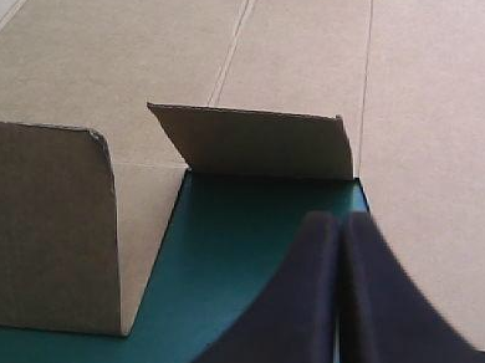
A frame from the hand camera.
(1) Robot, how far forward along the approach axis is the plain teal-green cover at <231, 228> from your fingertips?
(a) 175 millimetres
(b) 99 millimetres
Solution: a
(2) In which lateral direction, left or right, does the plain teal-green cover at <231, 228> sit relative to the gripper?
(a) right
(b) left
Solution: b
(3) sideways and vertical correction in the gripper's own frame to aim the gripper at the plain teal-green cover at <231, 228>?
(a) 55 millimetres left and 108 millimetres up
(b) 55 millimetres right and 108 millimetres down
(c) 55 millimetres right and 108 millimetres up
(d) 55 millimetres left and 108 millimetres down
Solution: d
